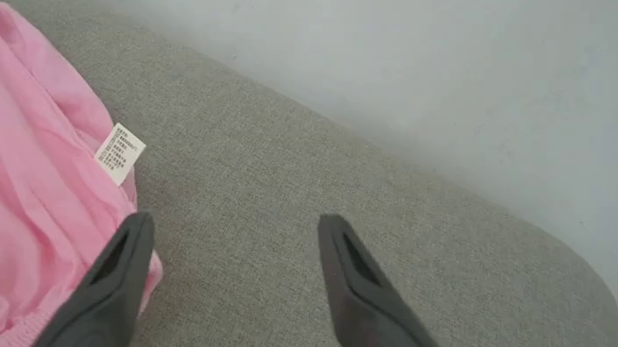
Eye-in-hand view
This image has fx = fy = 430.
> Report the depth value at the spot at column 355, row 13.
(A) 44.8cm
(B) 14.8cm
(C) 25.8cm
A
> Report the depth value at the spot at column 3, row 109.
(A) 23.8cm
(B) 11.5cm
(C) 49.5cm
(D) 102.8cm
A
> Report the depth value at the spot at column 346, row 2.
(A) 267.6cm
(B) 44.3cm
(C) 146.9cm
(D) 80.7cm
B
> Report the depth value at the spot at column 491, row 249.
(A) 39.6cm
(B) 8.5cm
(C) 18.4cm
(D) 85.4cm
A
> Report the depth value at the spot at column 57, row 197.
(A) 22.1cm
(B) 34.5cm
A
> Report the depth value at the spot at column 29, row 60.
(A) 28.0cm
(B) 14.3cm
A
